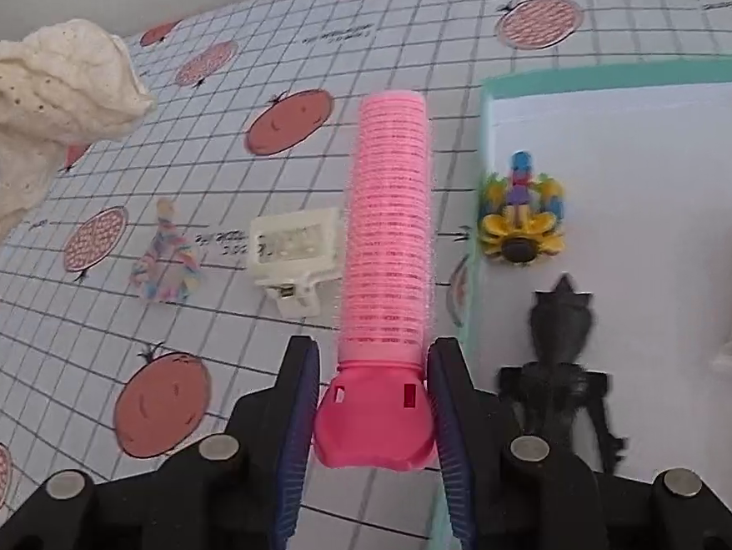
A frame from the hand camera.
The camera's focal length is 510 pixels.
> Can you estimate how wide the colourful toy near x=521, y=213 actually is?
3.7 cm
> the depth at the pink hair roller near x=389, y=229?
13.0 cm
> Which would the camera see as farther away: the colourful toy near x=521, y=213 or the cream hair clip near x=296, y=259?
The cream hair clip
